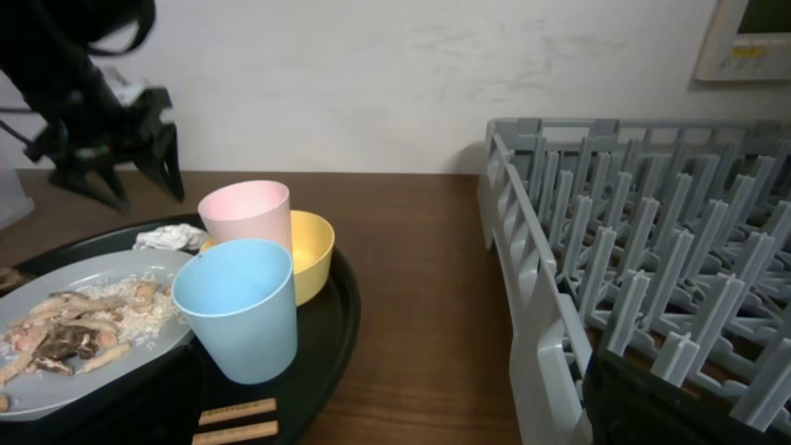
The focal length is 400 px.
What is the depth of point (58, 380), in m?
0.292
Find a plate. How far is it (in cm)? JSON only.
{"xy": [42, 391], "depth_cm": 28.5}
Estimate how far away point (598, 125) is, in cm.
50.0
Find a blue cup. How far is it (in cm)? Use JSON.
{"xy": [235, 282], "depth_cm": 30.2}
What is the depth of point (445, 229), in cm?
48.3
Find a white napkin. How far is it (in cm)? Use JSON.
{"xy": [182, 236], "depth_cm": 43.1}
